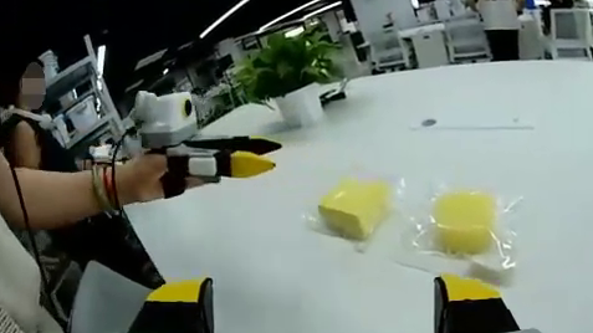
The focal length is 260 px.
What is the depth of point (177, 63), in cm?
489.5
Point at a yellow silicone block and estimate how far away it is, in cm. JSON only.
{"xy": [354, 206], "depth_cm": 35.4}
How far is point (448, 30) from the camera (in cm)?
257.0
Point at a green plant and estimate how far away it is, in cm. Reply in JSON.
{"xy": [291, 63], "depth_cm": 76.2}
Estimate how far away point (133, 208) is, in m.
0.868
